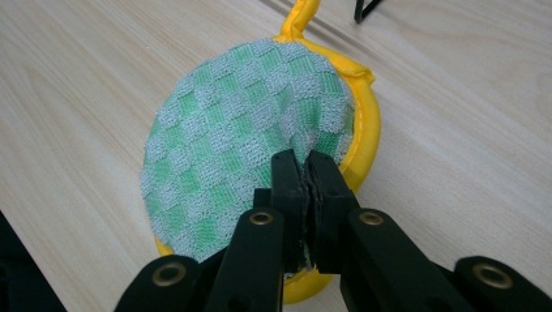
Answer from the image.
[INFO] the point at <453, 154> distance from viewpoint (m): 0.144
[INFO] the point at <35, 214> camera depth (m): 0.169
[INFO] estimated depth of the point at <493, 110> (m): 0.147
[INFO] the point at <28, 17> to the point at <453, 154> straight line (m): 0.314
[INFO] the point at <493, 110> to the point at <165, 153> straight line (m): 0.165
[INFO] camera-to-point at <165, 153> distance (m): 0.124
